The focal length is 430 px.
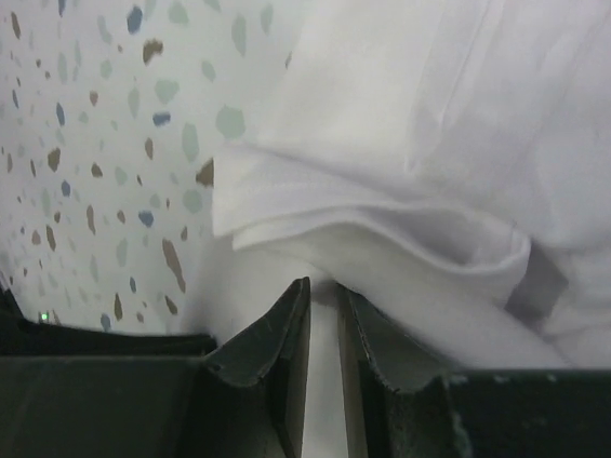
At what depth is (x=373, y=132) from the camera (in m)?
0.142

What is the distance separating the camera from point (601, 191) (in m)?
0.101

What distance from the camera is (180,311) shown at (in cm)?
23.4

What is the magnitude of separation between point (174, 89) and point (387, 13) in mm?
117

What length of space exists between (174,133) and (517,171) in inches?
6.38

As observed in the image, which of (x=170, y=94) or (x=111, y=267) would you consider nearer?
(x=170, y=94)

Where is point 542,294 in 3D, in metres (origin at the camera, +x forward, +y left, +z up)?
(0.113, -0.065, -0.018)

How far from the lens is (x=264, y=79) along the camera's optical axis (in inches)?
6.68

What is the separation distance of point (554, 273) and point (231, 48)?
148mm

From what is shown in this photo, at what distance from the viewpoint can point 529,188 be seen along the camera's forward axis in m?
0.112

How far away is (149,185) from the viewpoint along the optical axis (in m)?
0.236

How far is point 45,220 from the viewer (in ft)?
1.138

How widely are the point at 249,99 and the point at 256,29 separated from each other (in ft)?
0.088

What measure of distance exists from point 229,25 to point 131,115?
91mm

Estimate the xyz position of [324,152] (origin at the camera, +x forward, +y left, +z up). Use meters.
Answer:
(0.155, -0.007, 0.028)

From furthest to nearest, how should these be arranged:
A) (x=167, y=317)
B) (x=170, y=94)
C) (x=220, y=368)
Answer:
(x=167, y=317)
(x=170, y=94)
(x=220, y=368)

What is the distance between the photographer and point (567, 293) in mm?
109

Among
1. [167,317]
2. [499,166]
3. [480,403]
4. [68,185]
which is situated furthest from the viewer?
[68,185]

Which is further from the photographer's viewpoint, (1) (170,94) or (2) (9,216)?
(2) (9,216)

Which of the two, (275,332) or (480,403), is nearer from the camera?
(480,403)

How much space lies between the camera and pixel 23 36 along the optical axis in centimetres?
32.2

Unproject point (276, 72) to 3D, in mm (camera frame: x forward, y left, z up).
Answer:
(165, 11, 60)

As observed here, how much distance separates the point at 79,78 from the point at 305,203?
0.689 feet
